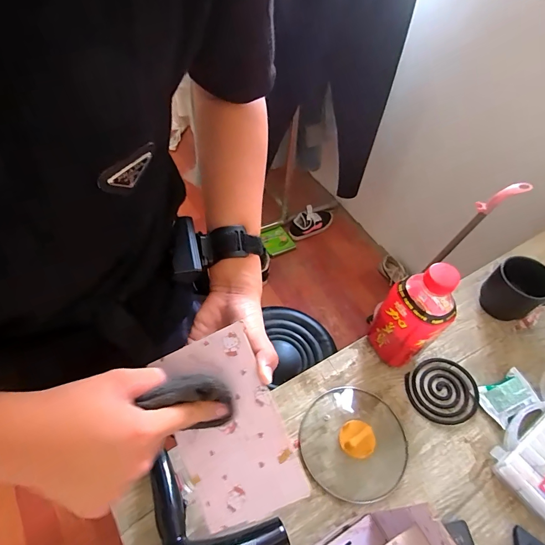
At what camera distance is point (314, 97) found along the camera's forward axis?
4.032 feet

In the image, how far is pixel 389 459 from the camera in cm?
51.5

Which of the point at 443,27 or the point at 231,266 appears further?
the point at 443,27

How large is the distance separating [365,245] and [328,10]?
95.7 cm

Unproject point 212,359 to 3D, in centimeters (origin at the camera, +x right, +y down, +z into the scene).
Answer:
(-5.5, 8.0, 32.2)

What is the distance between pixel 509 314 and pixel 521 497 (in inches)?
12.01

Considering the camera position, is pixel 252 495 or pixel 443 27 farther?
pixel 443 27

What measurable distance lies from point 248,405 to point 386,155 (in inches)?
56.57

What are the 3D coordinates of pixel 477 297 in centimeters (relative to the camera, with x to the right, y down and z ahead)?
(39.2, 4.9, 68.3)

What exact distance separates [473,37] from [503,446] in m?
1.105

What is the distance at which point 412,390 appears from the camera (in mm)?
581

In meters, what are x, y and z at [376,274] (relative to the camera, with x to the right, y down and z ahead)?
(0.459, 0.015, 1.584)

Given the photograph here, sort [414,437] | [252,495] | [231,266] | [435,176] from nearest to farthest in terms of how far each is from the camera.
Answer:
[252,495] < [231,266] < [414,437] < [435,176]

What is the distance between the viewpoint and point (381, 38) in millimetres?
991

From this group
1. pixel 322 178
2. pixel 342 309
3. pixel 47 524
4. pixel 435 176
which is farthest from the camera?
pixel 322 178

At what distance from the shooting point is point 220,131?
1.293 feet

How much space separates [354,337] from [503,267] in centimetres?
83.6

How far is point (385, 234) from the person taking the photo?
1.625 m

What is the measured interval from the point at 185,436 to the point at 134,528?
0.246m

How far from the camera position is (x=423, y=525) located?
11.53 inches

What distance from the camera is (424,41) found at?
3.953ft

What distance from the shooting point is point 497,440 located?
1.755ft

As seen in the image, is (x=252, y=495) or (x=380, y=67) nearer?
(x=252, y=495)
